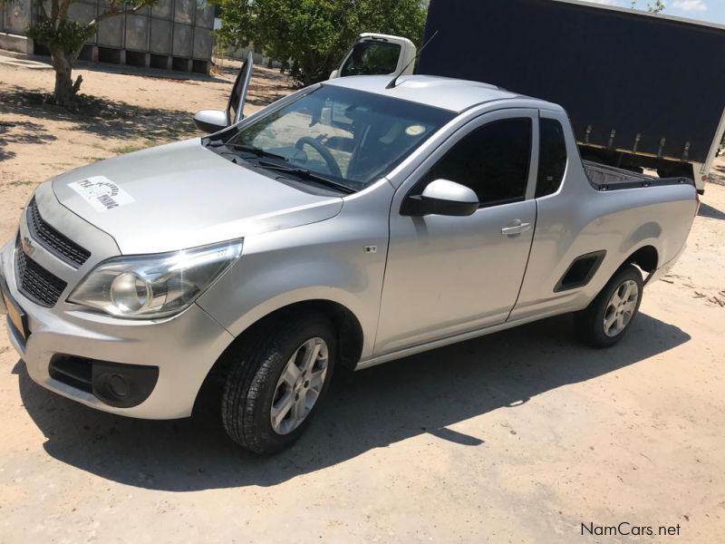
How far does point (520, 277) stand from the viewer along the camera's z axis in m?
4.36

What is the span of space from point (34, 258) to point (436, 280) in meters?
1.97

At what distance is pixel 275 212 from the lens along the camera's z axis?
3.21m

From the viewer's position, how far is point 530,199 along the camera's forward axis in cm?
430

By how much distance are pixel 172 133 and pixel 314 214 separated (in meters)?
9.34

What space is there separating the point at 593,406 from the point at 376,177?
7.32 ft

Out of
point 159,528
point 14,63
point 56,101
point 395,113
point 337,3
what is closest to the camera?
point 159,528

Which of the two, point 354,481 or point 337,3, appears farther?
point 337,3

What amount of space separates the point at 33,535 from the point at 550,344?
396 centimetres

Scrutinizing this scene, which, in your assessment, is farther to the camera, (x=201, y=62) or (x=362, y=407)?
(x=201, y=62)

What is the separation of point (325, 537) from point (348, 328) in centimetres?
104

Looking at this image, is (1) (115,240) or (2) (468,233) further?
(2) (468,233)

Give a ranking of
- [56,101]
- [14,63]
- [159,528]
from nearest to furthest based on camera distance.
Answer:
[159,528] → [56,101] → [14,63]

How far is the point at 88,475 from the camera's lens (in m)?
3.14

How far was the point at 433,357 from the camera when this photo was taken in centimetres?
495

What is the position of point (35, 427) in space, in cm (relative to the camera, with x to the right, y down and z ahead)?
(-157, 75, 341)

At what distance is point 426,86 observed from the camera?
434 cm

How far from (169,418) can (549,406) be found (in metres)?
2.52

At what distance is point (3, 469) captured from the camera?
3.10m

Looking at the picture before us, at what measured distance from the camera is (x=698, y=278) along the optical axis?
7977 mm

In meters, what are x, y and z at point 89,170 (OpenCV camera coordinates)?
(-1.44, -0.53, 3.76)

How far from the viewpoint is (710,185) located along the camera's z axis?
53.8 feet

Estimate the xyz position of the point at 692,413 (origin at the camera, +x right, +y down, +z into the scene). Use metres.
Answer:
(2.23, 0.96, 4.80)
